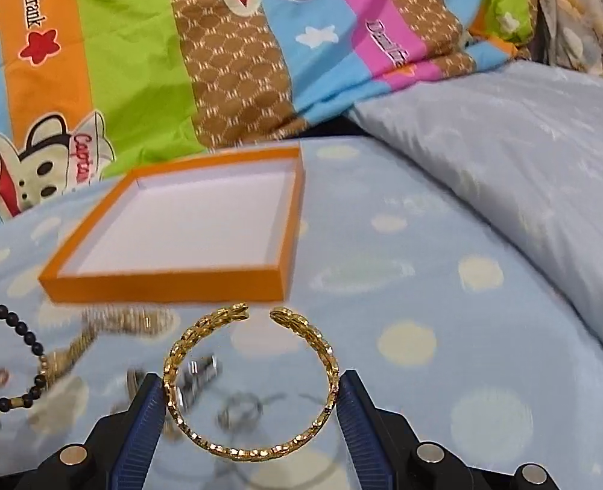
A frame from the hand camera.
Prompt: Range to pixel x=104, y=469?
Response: 6.0 centimetres

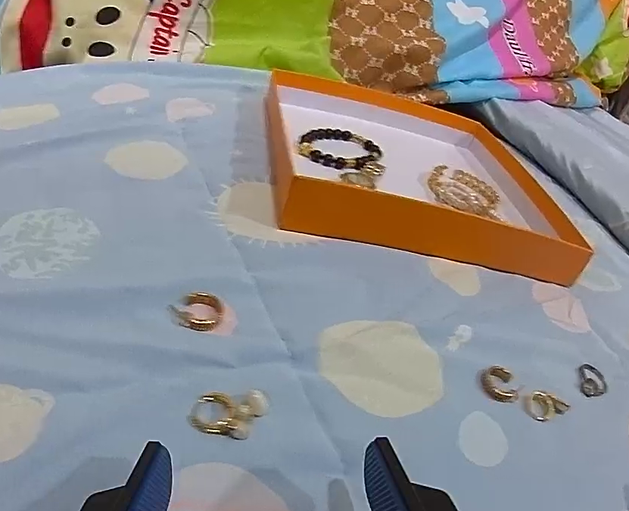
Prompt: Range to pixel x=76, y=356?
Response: 14.5 centimetres

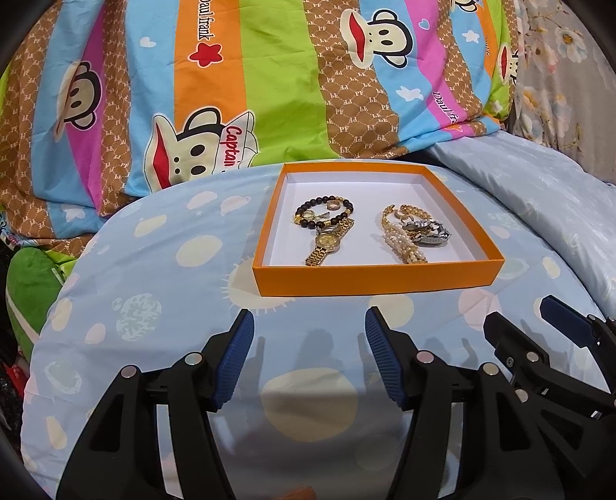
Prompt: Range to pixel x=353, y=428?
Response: 10.2 centimetres

